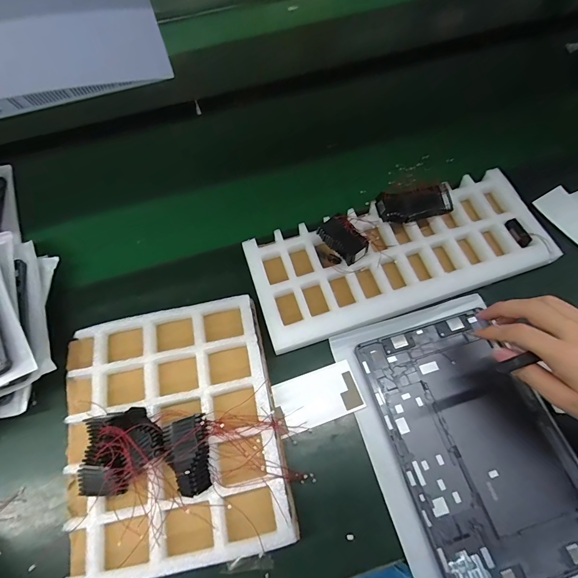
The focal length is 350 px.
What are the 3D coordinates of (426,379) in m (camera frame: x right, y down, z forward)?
(0.155, 0.103, 0.396)

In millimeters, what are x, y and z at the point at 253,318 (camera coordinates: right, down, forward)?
(-43, 35, 425)

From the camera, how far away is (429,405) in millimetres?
384

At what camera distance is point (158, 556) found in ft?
1.035

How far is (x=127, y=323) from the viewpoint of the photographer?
41.3cm

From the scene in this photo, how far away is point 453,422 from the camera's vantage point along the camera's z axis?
1.233 ft

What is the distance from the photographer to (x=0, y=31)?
48.6cm

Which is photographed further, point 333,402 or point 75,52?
point 75,52

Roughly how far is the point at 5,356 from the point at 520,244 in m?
0.603

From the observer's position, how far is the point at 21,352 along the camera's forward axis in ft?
1.187

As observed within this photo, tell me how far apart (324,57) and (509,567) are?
3.410 feet

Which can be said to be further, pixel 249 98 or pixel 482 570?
pixel 249 98

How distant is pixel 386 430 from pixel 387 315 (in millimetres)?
129

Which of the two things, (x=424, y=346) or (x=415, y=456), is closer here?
(x=415, y=456)

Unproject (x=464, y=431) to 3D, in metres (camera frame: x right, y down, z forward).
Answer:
(0.186, 0.151, 0.372)

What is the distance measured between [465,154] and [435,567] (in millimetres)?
986

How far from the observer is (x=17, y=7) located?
0.473 m

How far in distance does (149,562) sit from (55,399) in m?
0.207

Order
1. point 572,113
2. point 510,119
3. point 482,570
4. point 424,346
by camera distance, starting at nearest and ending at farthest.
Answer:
1. point 482,570
2. point 424,346
3. point 572,113
4. point 510,119

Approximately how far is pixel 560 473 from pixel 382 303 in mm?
240

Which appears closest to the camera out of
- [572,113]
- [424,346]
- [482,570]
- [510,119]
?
[482,570]

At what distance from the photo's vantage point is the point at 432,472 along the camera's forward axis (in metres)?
0.357

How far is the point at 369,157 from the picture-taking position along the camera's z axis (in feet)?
1.711
